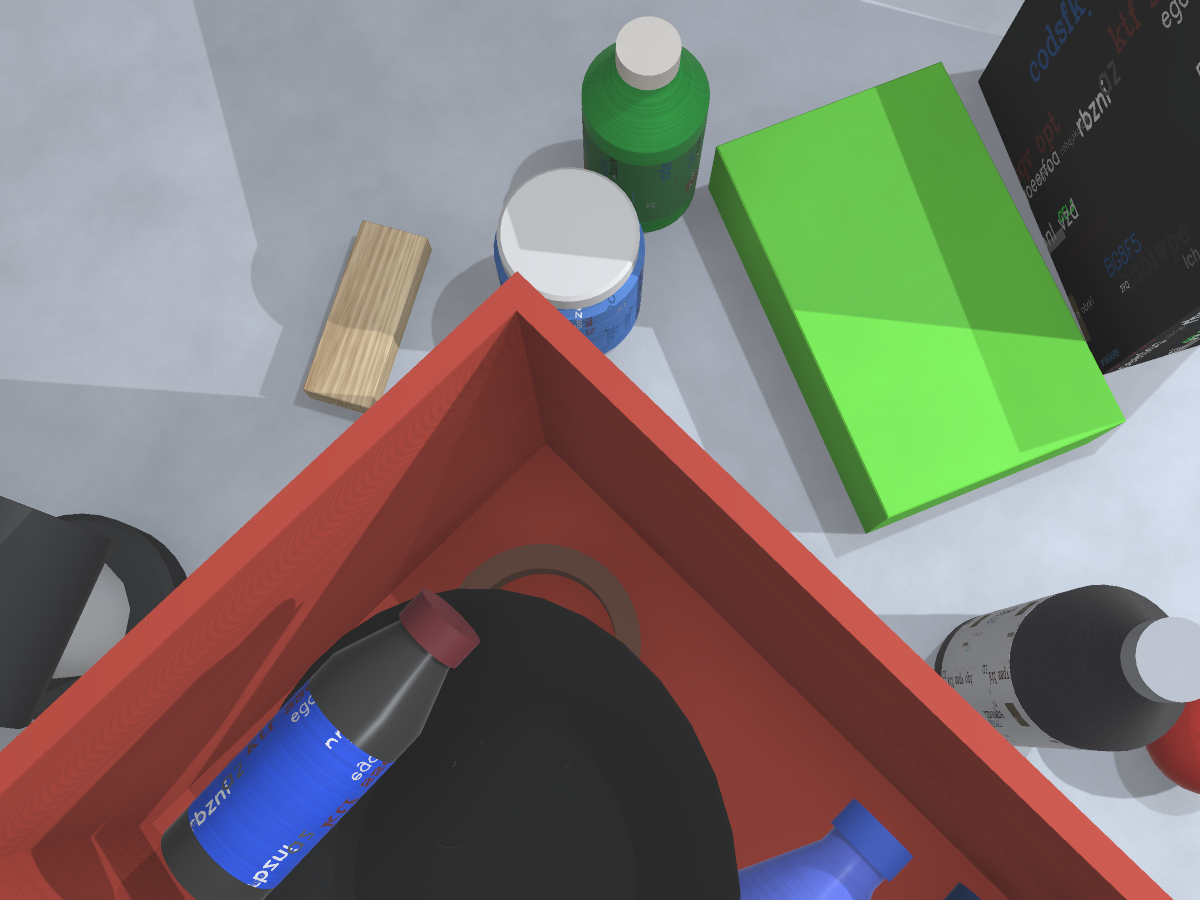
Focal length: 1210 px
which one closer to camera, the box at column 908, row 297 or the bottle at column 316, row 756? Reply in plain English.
Of the bottle at column 316, row 756 and the box at column 908, row 297, the one nearer the lens is the bottle.
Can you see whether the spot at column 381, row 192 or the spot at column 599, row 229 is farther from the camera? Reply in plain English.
Seen from the camera, of the spot at column 381, row 192 and the spot at column 599, row 229 the further one is the spot at column 381, row 192.
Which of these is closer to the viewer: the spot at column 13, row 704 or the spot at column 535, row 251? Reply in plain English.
Looking at the spot at column 13, row 704 and the spot at column 535, row 251, what sits nearer the lens is the spot at column 13, row 704.
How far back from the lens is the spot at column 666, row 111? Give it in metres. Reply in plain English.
The distance between the lens and the spot at column 666, row 111 is 0.575 m.
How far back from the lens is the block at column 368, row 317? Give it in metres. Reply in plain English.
Along the camera's viewing axis, the block at column 368, row 317 is 0.654 m out.
